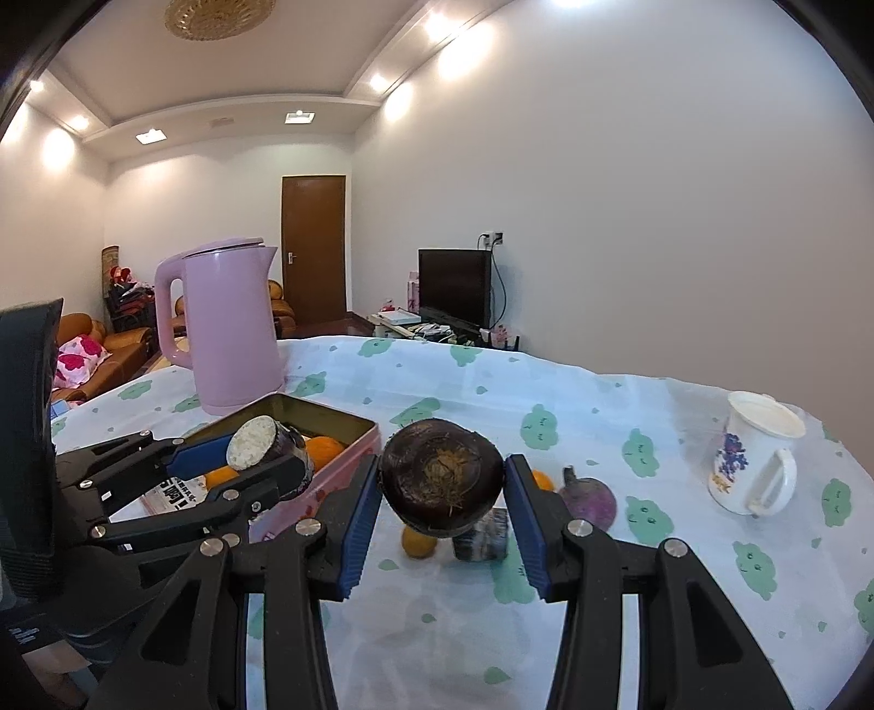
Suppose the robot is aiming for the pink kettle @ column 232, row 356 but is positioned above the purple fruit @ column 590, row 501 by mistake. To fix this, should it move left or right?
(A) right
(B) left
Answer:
B
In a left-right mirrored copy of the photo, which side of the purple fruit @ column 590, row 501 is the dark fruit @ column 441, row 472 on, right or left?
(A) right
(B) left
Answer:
A
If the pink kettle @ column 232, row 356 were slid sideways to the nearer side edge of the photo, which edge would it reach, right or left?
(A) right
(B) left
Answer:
B
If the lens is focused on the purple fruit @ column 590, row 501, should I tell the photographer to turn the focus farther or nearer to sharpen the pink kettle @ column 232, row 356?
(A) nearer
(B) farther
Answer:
B
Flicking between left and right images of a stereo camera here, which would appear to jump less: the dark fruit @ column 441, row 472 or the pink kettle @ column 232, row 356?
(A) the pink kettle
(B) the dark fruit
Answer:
A
